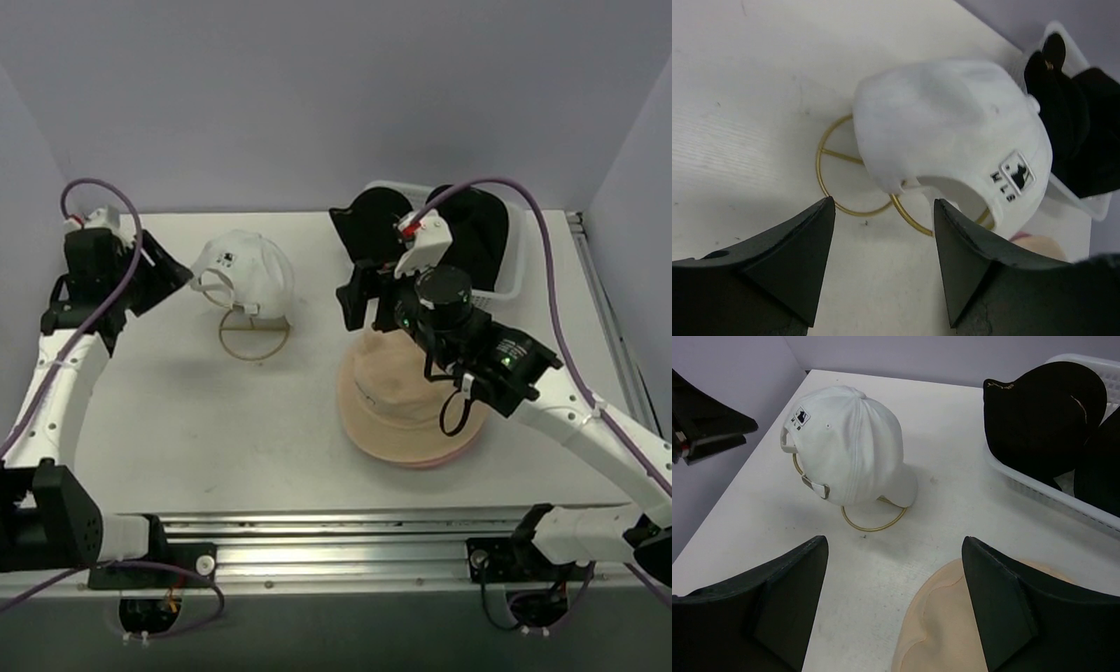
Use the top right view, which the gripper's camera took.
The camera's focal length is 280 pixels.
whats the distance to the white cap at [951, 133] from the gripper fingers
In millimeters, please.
63 mm

